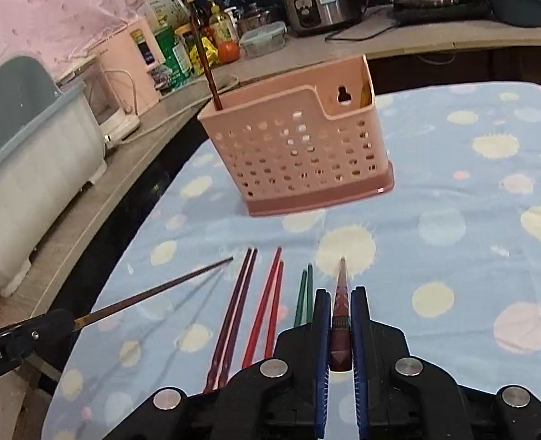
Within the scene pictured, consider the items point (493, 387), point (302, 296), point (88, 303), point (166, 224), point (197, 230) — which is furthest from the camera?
point (88, 303)

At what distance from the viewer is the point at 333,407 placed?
0.226 meters

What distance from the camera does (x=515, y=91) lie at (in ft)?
1.412

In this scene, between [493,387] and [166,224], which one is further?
[166,224]

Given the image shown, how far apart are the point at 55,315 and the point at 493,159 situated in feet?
1.494

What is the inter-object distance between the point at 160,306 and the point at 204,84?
63.8 centimetres

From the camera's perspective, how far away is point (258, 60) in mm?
944

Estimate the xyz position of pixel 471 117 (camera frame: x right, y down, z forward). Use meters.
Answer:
(0.281, -0.149, 0.417)

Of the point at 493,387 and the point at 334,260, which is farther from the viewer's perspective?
the point at 334,260

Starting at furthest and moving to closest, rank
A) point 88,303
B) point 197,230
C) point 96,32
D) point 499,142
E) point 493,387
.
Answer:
point 96,32
point 88,303
point 197,230
point 499,142
point 493,387

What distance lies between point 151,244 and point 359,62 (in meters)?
0.371

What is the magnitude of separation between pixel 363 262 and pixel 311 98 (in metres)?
0.163

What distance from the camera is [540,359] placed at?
17.4 cm

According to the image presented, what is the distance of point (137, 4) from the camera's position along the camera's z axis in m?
1.069

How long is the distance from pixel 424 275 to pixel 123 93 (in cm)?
84.3

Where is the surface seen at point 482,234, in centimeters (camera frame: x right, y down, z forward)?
(19.2, 1.4, 27.3)

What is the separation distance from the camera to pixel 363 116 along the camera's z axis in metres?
0.319

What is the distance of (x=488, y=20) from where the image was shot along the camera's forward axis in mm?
675

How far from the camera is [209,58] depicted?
108.4cm

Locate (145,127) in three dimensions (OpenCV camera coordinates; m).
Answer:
(-0.297, -0.209, 0.748)

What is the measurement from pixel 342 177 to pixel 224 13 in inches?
42.50

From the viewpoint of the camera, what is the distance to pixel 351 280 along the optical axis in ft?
1.002

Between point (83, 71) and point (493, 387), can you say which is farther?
point (83, 71)
